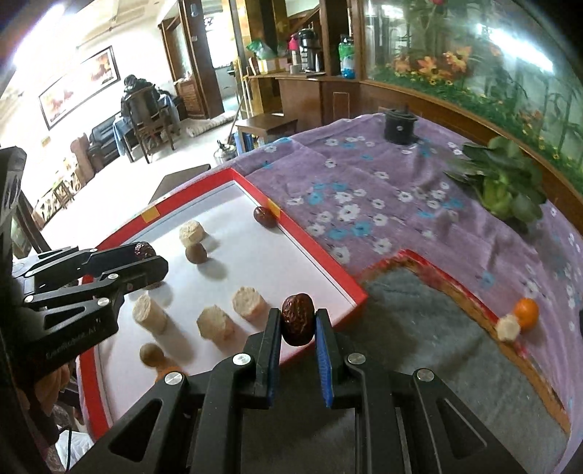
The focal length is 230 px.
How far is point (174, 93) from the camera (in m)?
3.033
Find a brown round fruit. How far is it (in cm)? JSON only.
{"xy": [298, 326], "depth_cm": 11.0}
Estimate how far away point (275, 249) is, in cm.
22.0
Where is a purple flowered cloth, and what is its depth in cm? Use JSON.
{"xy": [371, 198], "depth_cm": 26.4}
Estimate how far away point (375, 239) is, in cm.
22.3
